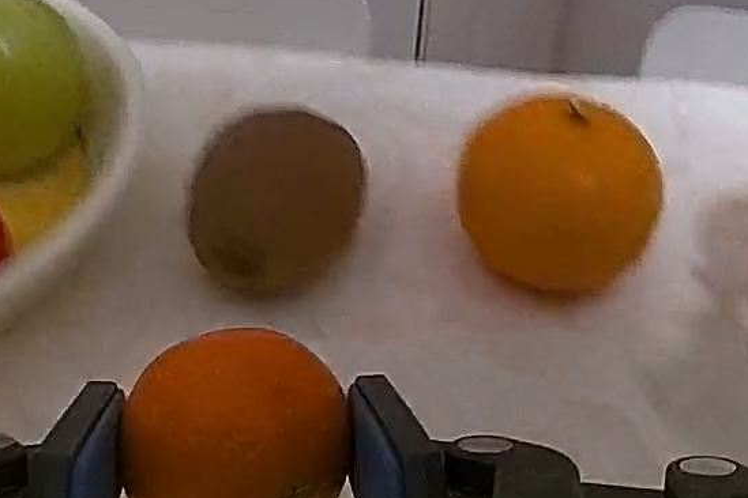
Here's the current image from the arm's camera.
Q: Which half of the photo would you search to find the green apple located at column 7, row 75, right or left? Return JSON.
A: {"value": "left"}
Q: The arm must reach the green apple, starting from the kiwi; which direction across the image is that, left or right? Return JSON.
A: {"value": "left"}
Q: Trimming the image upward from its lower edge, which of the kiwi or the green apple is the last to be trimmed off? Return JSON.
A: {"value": "the green apple"}
